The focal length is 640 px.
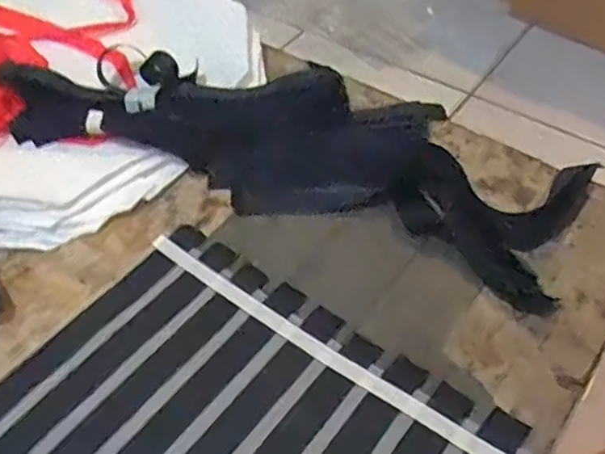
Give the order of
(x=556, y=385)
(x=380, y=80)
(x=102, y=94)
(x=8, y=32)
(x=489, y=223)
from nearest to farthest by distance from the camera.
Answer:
(x=556, y=385) → (x=489, y=223) → (x=102, y=94) → (x=8, y=32) → (x=380, y=80)

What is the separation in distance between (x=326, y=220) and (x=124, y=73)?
0.27m

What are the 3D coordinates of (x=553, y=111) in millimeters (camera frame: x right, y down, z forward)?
(458, -211, 1165)

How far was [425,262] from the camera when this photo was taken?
0.51 meters

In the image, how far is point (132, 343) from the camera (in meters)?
0.49

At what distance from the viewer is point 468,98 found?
123.5 centimetres

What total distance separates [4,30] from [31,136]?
0.531ft

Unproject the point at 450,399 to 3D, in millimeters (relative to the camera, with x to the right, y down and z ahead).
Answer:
(98, 115, 426)

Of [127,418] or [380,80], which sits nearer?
[127,418]

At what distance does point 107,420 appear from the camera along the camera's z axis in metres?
0.45

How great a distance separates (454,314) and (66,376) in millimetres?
292

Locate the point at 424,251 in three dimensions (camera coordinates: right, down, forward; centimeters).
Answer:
(9.9, 2.0, 52.1)

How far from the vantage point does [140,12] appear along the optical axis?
27.14 inches

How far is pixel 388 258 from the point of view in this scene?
52.0 centimetres

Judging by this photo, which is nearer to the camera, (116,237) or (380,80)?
(116,237)

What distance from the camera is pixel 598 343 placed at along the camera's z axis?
450 millimetres

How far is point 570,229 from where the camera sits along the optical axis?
0.52m

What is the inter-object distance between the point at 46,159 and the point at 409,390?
37.1 cm

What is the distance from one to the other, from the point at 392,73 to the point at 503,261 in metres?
0.89

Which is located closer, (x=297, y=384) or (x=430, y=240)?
(x=297, y=384)

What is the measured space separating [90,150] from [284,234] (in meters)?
0.20

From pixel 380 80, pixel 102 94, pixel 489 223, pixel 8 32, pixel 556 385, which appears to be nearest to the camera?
pixel 556 385

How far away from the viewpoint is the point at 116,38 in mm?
677
